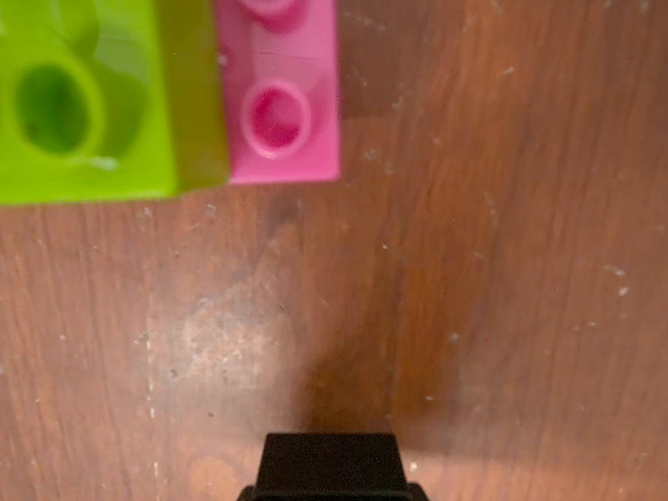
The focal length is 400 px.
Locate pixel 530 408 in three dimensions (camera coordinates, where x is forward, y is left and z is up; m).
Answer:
(0.109, -0.055, -0.041)

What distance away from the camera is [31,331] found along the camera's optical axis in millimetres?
111

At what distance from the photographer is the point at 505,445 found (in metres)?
0.111

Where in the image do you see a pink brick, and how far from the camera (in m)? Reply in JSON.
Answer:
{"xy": [283, 55], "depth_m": 0.058}

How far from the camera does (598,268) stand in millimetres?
100

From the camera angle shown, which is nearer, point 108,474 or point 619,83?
point 619,83

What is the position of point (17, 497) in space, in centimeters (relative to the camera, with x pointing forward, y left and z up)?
(12.3, 10.1, -7.4)

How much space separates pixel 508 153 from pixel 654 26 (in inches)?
1.49

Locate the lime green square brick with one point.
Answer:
(33, 67)

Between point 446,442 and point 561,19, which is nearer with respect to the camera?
point 561,19

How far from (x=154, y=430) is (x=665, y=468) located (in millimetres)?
149

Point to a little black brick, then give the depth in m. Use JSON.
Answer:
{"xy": [329, 455], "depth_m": 0.092}

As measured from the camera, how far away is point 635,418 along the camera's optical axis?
0.108m

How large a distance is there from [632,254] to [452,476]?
0.244ft

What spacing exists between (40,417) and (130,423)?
27 mm

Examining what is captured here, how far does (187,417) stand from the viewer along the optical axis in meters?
0.114

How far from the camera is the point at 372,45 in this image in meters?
0.093

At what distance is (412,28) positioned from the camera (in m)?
0.092

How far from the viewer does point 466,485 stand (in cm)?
11.4

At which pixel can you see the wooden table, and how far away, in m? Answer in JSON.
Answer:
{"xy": [647, 302], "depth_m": 0.102}
